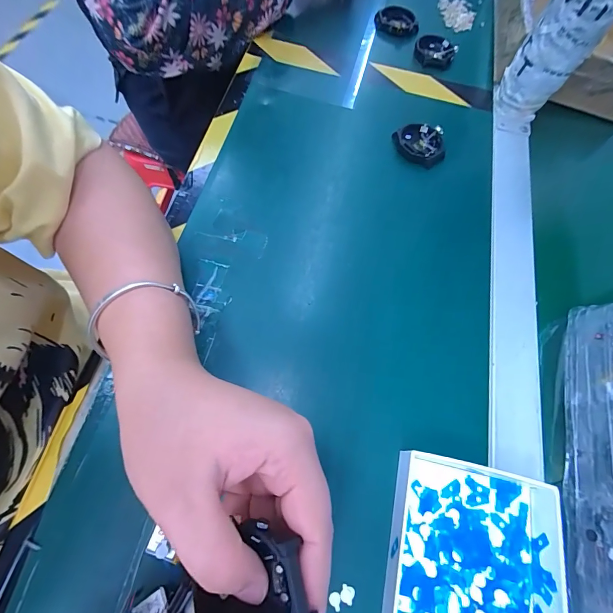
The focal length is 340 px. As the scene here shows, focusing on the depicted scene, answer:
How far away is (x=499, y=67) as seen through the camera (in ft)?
1.357

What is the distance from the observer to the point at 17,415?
0.880ft

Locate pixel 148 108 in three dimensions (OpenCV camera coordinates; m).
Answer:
(-0.274, -0.343, 0.590)

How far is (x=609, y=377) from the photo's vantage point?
24.6cm

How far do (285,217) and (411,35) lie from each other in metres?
0.353

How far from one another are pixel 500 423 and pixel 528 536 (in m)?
0.073

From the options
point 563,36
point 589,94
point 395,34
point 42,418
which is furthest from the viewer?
point 395,34

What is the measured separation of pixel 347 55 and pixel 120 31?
255 mm

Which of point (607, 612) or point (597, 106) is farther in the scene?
point (597, 106)

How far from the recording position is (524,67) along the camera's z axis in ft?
1.161

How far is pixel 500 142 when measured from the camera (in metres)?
0.383

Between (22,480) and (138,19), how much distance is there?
436 mm

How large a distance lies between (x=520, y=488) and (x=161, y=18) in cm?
53.2

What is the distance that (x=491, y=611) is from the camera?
0.211 m

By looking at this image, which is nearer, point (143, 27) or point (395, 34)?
point (143, 27)

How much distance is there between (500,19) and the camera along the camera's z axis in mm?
456

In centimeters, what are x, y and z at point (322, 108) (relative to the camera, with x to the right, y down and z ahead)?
(1.8, -22.3, 38.3)

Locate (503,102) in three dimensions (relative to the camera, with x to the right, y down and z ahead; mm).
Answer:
(228, -236, 392)

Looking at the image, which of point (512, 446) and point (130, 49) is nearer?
point (512, 446)

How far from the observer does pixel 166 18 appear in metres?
0.351

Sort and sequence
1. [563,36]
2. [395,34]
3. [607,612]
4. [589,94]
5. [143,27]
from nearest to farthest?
[607,612], [563,36], [143,27], [589,94], [395,34]

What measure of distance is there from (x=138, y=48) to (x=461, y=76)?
38.2cm

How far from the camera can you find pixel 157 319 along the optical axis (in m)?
0.190
